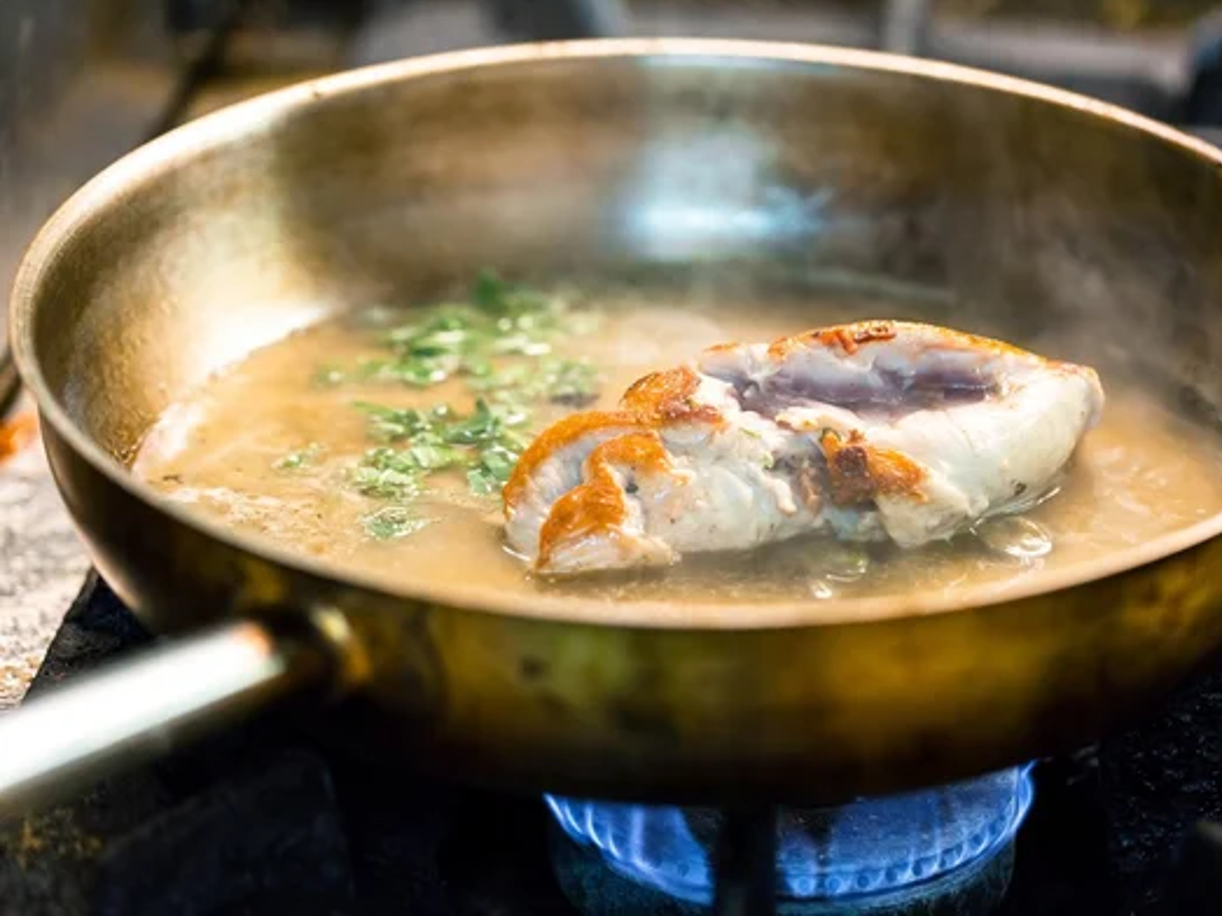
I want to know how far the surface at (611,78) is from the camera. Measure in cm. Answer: 64.6 cm
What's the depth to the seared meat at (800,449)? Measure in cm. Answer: 50.2 cm
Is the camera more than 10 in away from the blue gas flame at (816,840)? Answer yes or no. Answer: Yes
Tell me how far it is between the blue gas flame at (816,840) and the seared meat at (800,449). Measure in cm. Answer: 8.1 cm
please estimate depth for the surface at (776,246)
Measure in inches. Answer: 26.0 in
